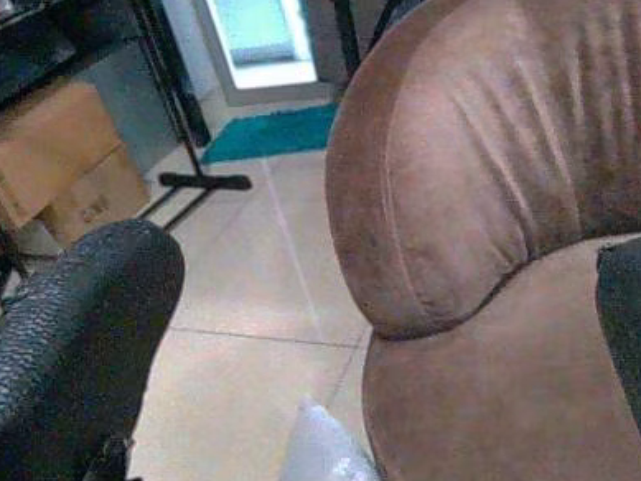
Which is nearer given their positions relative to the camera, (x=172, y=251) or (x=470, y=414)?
(x=172, y=251)

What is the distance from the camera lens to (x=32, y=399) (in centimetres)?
7.2

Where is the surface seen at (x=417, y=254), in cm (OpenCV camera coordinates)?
(10.9, 1.5, 74.7)

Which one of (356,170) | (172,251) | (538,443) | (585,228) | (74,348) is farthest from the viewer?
(585,228)

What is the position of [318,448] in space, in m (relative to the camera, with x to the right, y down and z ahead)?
(0.000, 0.224, 0.734)

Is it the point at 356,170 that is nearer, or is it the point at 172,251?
the point at 172,251

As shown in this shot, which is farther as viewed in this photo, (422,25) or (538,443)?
(422,25)

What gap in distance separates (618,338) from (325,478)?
0.636m

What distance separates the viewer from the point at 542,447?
0.624 meters

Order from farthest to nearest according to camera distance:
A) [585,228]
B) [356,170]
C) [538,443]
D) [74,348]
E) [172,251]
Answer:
[585,228], [356,170], [538,443], [172,251], [74,348]

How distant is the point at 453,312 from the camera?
0.794 metres

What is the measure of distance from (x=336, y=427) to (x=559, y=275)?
0.331 meters

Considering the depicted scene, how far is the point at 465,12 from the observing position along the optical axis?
81.9cm

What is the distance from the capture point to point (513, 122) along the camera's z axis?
812 mm

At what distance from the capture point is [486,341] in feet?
2.500

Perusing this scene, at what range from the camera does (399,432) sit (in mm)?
722

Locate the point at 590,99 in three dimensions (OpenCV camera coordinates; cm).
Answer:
(33.6, -17.5, 81.7)

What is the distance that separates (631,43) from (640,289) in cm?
81.6

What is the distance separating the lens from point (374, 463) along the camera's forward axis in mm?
744

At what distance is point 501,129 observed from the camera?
80.6cm

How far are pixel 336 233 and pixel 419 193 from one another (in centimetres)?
10.3

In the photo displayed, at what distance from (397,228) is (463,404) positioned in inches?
7.76

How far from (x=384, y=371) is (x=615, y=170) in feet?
1.264
